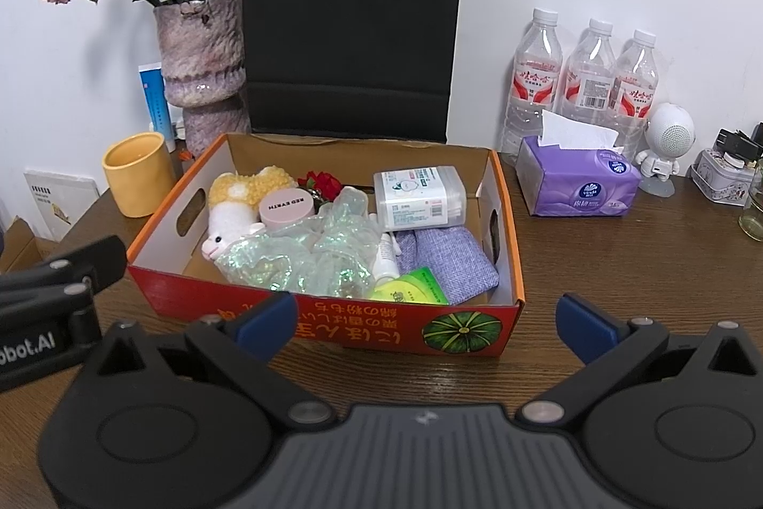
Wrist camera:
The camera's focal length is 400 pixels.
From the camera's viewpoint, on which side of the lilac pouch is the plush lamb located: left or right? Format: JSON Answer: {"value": "left"}
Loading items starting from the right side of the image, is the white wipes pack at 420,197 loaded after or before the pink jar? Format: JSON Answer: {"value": "before"}
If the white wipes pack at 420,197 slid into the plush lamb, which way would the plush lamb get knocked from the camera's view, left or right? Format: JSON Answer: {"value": "left"}
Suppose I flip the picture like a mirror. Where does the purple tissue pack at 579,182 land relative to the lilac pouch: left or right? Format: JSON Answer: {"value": "left"}
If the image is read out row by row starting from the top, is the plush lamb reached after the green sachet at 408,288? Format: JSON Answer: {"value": "no"}
